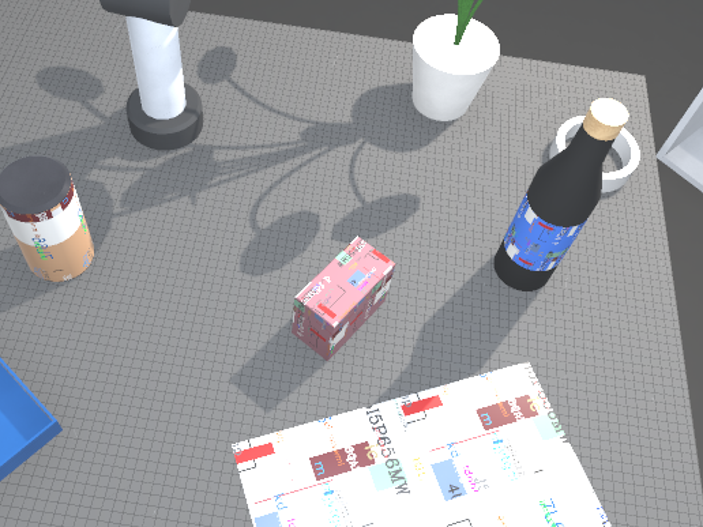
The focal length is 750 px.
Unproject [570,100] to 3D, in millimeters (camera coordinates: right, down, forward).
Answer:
(267, -200, 947)

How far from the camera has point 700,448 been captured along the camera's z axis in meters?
1.608

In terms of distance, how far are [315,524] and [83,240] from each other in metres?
0.342

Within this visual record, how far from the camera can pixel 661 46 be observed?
2.282m

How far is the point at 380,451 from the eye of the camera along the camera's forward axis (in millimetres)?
679

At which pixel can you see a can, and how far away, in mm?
[45,217], 645 mm

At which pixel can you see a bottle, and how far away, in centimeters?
(559, 200), 67.0 centimeters

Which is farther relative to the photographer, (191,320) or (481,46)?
(481,46)

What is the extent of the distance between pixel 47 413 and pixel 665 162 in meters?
1.805

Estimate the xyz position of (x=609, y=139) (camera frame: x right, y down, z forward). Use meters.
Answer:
(0.205, -0.099, 0.617)

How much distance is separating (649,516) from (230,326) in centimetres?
41.5

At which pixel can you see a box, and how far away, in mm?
[342,297], 678 mm

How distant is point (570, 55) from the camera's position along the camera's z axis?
7.297ft

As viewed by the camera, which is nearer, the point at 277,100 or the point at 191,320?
the point at 191,320

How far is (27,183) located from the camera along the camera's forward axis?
0.647 metres

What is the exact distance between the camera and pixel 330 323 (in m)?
0.663

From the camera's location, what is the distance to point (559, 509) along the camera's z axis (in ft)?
2.197

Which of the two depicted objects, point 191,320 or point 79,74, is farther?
point 79,74

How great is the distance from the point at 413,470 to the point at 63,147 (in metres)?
0.513

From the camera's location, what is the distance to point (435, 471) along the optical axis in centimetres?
67.5
